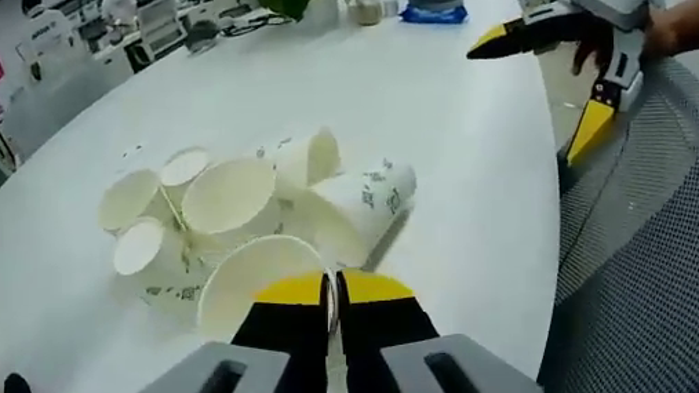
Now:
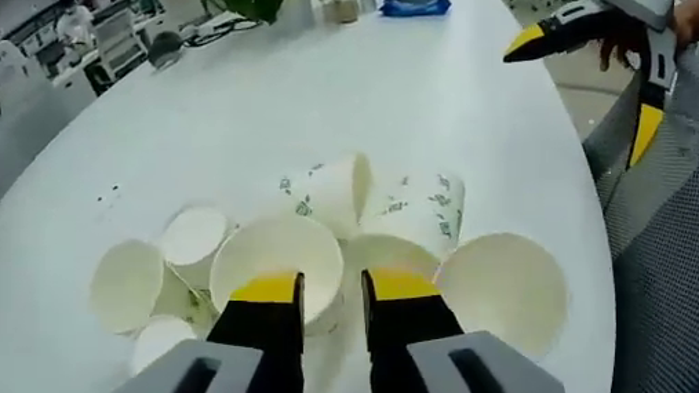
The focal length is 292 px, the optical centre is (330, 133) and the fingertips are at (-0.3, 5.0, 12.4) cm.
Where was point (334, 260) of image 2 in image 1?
[273, 213]
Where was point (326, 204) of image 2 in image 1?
[285, 168]
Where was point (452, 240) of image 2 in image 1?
[376, 210]
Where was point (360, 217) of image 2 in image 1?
[311, 185]
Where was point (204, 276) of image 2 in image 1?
[181, 196]
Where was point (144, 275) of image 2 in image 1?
[142, 192]
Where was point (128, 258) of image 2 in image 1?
[134, 183]
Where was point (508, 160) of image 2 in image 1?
[471, 161]
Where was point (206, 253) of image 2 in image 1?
[186, 179]
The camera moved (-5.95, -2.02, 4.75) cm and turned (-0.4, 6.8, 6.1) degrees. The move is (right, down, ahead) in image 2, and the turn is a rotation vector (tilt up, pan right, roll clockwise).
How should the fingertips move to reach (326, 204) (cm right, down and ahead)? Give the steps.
Match in image 1: (285, 168)
Lens distortion: small
Without the rotation = (285, 168) rotated by (0.4, -6.8, -6.1) degrees = (253, 173)
Parallax in x = 253 − 326 = -73 px
Pixels from centre = 253 − 330 = -77 px
Depth = (focal length × move right − pixels from centre × move ahead) ÷ parallax = (292 × (-5.95) − (-77) × 4.75) ÷ (-73) = (-1737.4 − (-365.75)) ÷ (-73) = -1371.65 ÷ (-73) = 18.8 cm
Right of the camera = (x − centre x) × depth ÷ focal length = (326 − 330) × 18.8 ÷ 292 = -0.3 cm
Down from the camera = (y − centre y) × depth ÷ focal length = (204 − 133) × 18.8 ÷ 292 = 4.6 cm
Offset = (right, down, depth) − fingertips = (-0.3, 4.6, 18.8) − (-0.3, 5.0, 12.4) = (0.0, -0.4, 6.4) cm
If I closed now, would that point be between the fingertips? no
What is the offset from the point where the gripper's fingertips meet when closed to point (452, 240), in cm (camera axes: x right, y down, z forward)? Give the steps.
Match in image 1: (376, 210)
Lens distortion: too large to triangulate
Depth ≈ 15.9 cm
Right of the camera ≈ 7.5 cm
Down from the camera ≈ 6.6 cm
Offset = (right, down, depth) − fingertips = (7.5, 6.6, 15.9) − (-0.3, 5.0, 12.4) = (7.8, 1.6, 3.5) cm
If I closed now, would that point be between the fingertips? no
